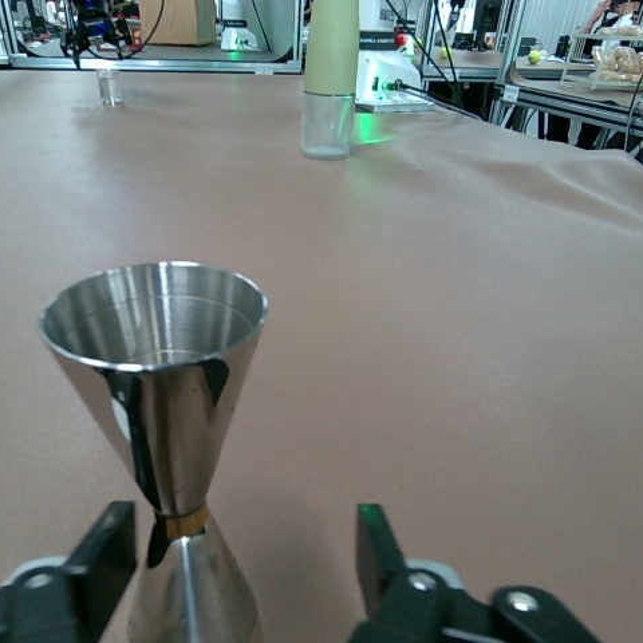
With respect to the gripper tips, the lateral displacement of the metal jigger seen at (x=154, y=340) is 21 millimeters to the left.
